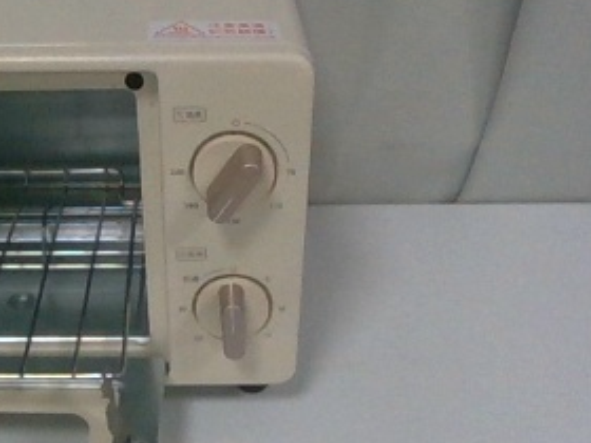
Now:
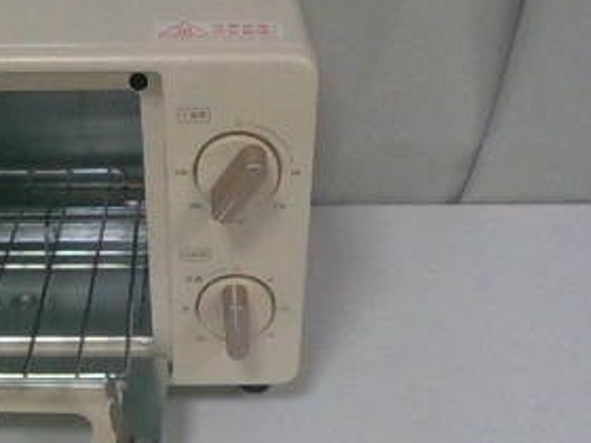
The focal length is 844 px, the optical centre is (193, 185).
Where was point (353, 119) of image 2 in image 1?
[351, 118]
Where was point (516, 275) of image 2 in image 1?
[513, 274]
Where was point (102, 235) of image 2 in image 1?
[99, 235]
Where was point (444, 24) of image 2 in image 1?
[441, 23]
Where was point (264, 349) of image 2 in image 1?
[261, 348]
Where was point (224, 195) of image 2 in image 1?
[220, 194]
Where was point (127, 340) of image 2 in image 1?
[124, 340]
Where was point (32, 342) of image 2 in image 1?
[29, 342]
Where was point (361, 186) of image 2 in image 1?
[359, 186]
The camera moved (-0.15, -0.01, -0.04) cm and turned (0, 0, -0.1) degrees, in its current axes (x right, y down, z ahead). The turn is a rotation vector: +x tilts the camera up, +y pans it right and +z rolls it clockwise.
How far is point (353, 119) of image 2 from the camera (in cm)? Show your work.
Same point in image 1: (351, 118)
Lens distortion: small
Without the rotation = (351, 118) rotated by (0, 0, 0.1) degrees = (351, 118)
Parallax in x = 351 - 353 = -2 px, too small to triangulate
Estimated depth ≈ 57.7 cm
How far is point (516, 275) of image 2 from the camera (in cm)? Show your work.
Same point in image 1: (513, 274)
Lens distortion: small
Without the rotation = (513, 274) rotated by (0, 0, 0.1) degrees = (513, 275)
Parallax in x = 513 - 516 = -3 px, too small to triangulate
Estimated depth ≈ 54.9 cm
